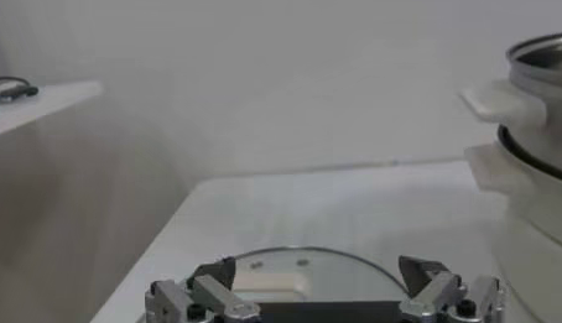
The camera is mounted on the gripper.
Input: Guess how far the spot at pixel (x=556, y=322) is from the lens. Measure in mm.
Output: The spot at pixel (x=556, y=322) sits about 311 millimeters away.
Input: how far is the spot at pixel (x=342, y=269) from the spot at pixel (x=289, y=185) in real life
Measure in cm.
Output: I get 25.5 centimeters.
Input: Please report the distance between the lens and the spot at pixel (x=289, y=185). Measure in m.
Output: It's 0.683 meters away.
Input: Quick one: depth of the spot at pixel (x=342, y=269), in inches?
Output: It's 17.6 inches away.
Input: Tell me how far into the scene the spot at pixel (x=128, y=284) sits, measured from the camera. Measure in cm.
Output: The depth is 49.2 centimeters.
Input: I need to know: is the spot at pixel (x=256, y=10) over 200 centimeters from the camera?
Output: no
